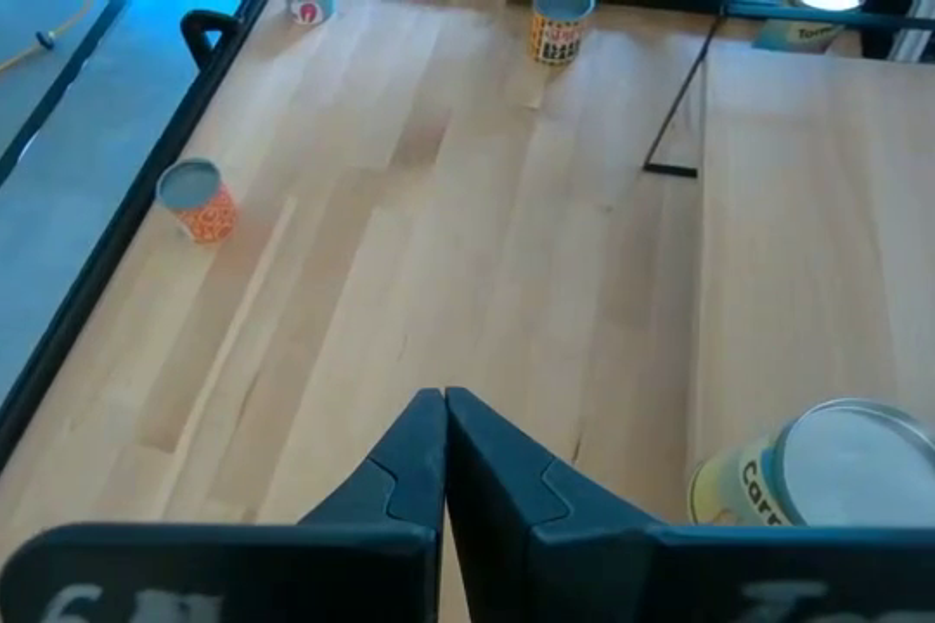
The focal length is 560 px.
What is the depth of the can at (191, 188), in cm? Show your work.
Real span: about 8.6 cm
Edges: (171, 165), (229, 232)
Span in the image = sqrt((229 - 171)^2 + (232 - 165)^2) = 89 px
Distance from the camera = focal length * real span / span in the image = 560 * 8.6 / 89 = 54.1 cm
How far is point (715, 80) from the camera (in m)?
0.427
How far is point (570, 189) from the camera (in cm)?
57.3
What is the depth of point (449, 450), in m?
0.087
